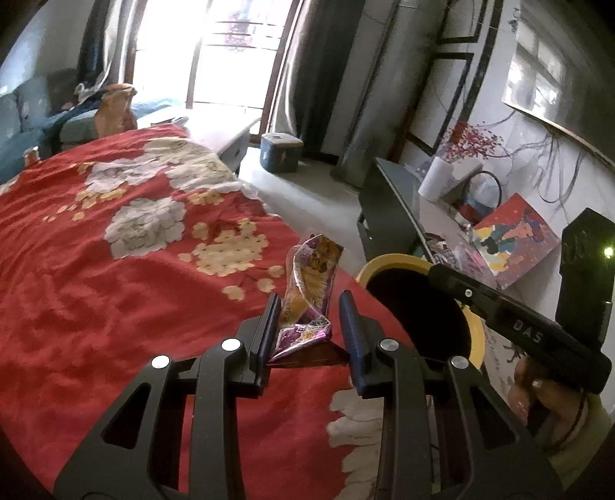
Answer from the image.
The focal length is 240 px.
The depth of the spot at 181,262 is 218 mm.
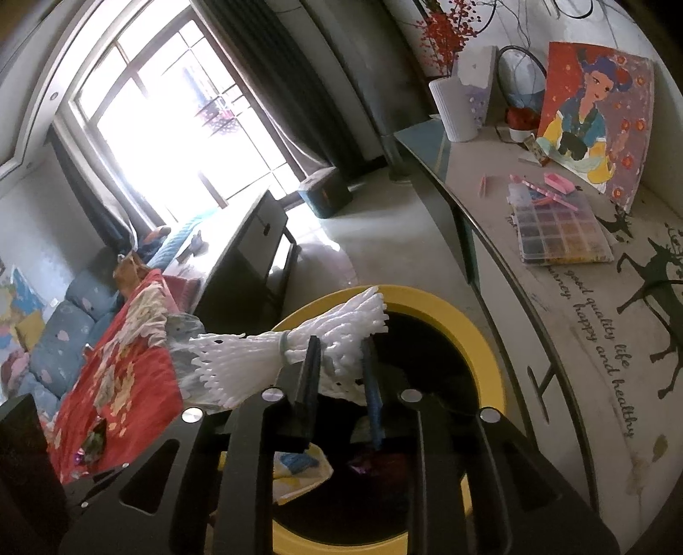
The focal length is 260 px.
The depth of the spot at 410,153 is 749 mm.
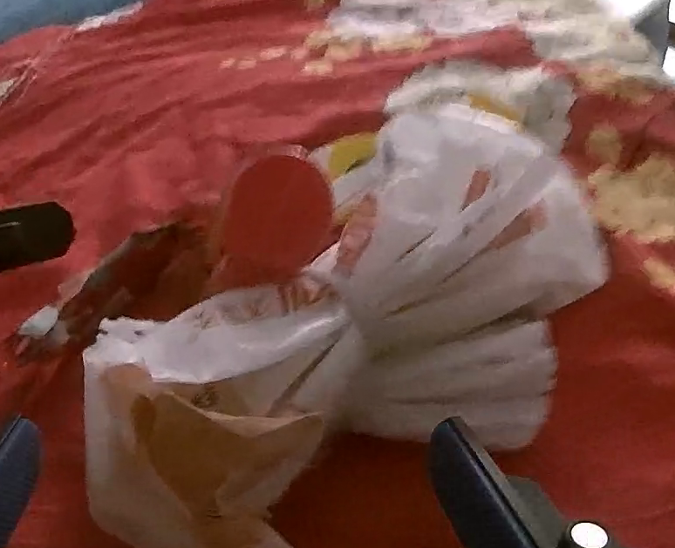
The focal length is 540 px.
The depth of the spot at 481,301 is 147 mm.
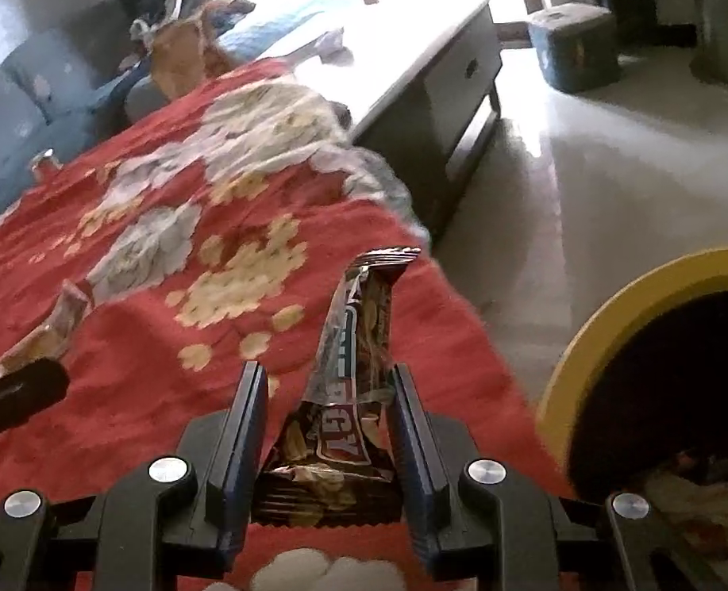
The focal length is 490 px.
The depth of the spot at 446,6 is 1201 mm.
